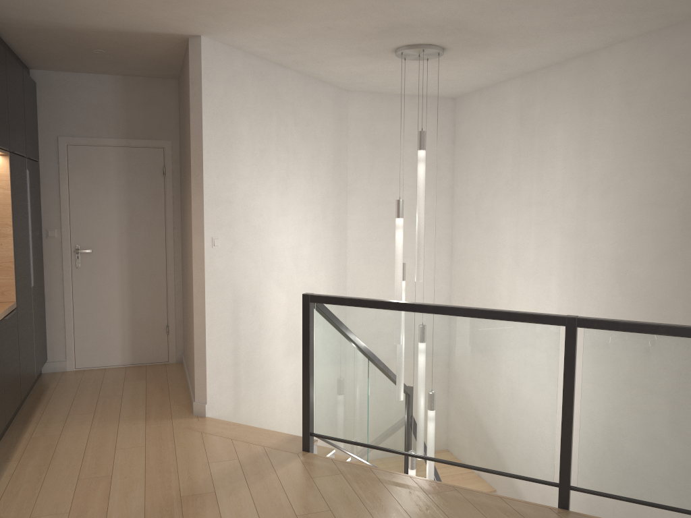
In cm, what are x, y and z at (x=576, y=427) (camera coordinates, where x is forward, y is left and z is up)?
(476, -184, -134)

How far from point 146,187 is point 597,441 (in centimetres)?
436

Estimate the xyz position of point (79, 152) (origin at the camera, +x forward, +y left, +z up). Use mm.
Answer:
(5388, 2391, 963)

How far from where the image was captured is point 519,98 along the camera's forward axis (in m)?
5.37

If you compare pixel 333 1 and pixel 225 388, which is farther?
pixel 225 388

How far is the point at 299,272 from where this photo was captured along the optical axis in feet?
17.8

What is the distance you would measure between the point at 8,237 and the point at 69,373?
68.5 inches

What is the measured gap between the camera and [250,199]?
4.70 meters

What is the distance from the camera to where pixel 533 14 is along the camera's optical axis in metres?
3.61

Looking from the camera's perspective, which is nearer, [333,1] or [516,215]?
[333,1]

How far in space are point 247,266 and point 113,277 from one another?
164cm

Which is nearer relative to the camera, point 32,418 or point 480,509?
point 480,509

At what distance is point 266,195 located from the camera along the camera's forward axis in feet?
16.1

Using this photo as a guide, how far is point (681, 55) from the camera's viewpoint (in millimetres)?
3744

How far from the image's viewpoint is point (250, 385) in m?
4.83

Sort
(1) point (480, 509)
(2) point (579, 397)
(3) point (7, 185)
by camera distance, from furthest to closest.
(2) point (579, 397)
(3) point (7, 185)
(1) point (480, 509)

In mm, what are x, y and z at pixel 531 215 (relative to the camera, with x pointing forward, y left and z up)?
(5251, -1631, 382)

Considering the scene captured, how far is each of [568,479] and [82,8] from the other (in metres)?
3.79

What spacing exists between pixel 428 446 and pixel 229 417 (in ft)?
5.97

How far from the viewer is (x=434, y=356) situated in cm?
335

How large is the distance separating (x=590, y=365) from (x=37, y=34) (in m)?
4.09

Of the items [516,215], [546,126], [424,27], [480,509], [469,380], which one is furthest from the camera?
[516,215]

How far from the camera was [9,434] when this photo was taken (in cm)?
401
